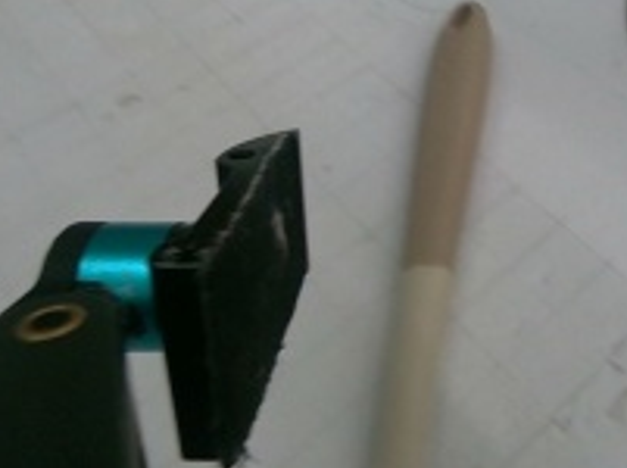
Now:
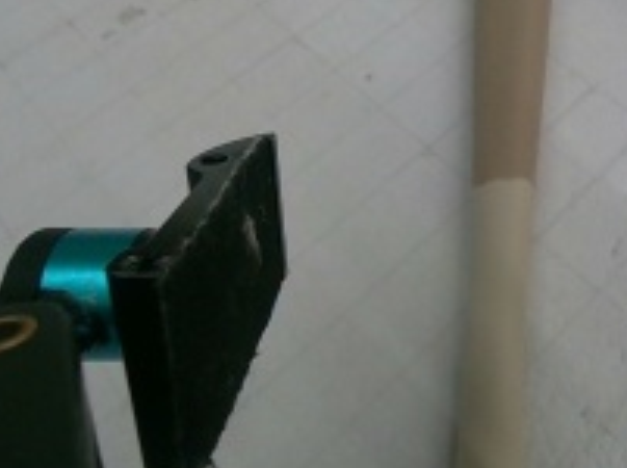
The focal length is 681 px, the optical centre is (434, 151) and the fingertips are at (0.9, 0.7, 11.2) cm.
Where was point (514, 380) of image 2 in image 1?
[419, 438]
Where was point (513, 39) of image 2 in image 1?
[447, 144]
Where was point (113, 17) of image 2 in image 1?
[114, 101]
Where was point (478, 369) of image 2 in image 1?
[388, 431]
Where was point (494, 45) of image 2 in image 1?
[431, 148]
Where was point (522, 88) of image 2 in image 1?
[451, 188]
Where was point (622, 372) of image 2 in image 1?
[510, 438]
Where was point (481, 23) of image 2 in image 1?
[424, 128]
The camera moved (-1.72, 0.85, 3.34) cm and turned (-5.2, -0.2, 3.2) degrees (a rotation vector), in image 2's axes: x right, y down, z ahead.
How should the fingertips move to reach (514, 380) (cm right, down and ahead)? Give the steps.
Same point in image 1: (419, 438)
Lens distortion: small
Without the rotation = (419, 438) rotated by (5.2, 0.2, -3.2) degrees = (436, 368)
Disparity in x = 436 − 514 = -78 px
Pixels from centre = 436 − 434 = 2 px
Depth = (focal length × move right − pixels from centre × move ahead) / disparity = (681 × (-1.72) − 2 × 3.34) / (-78) = (-1171.32 − 6.68) / (-78) = -1178 / (-78) = 15.1 cm
Right of the camera = (x − centre x) × depth / focal length = (514 − 434) × 15.1 / 681 = 1.8 cm
Down from the camera = (y − centre y) × depth / focal length = (380 − 151) × 15.1 / 681 = 5.1 cm
Offset = (right, down, depth) − fingertips = (1.8, 5.1, 15.1) − (0.9, 0.7, 11.2) = (0.9, 4.4, 3.9) cm
Would closing now pinch that exact spot? no
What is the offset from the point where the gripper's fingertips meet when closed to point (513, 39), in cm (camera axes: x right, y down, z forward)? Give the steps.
Same point in image 1: (447, 144)
Lens distortion: small
Without the rotation = (447, 144) rotated by (5.2, 0.2, -3.2) degrees = (447, 81)
Disparity in x = 447 − 513 = -66 px
Pixels from centre = 447 − 434 = 13 px
Depth = (focal length × move right − pixels from centre × move ahead) / disparity = (681 × (-1.72) − 13 × 3.34) / (-66) = (-1171.32 − 43.42) / (-66) = -1214.74 / (-66) = 18.4 cm
Right of the camera = (x − centre x) × depth / focal length = (513 − 434) × 18.4 / 681 = 2.1 cm
Down from the camera = (y − centre y) × depth / focal length = (39 − 151) × 18.4 / 681 = -3.0 cm
Offset = (right, down, depth) − fingertips = (2.1, -3.0, 18.4) − (0.9, 0.7, 11.2) = (1.2, -3.7, 7.2) cm
Would closing now pinch that exact spot? no
